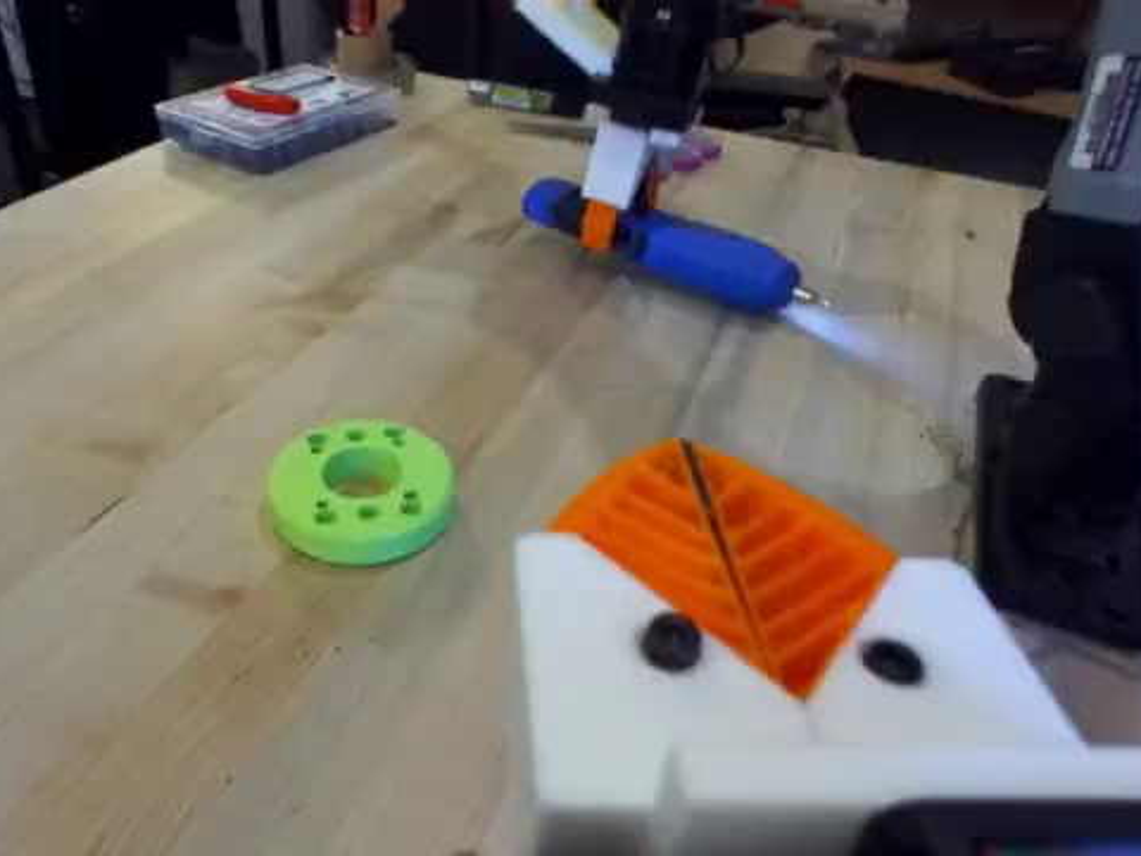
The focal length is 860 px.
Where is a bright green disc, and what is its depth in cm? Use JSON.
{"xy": [357, 483], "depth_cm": 43.4}
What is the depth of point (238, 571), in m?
0.389
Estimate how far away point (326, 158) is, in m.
0.793
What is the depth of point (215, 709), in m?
0.332
